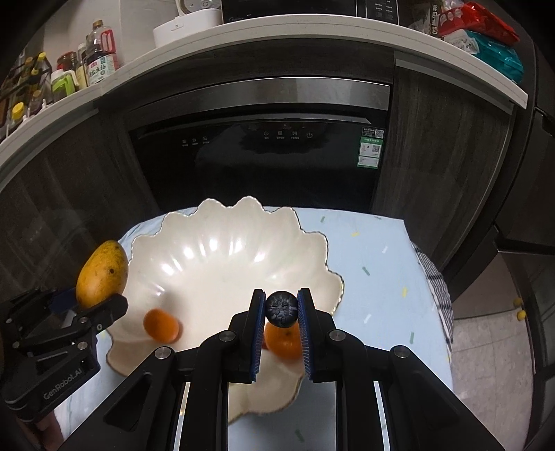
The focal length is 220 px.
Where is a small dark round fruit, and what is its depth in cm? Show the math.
Position in the image: (280, 306)
Edges: (281, 290), (281, 327)
Size in the image = 327 - 290 = 37 px
Physical size ~ 2.0 cm
Depth = focal length * physical size / size in the image = 220 * 2.0 / 37 = 11.9 cm
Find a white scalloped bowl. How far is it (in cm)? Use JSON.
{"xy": [201, 268], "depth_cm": 29.3}
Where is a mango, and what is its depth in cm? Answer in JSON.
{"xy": [103, 278], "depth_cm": 11.9}
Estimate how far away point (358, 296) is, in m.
0.26
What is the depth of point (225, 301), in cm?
26.0
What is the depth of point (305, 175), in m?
0.43
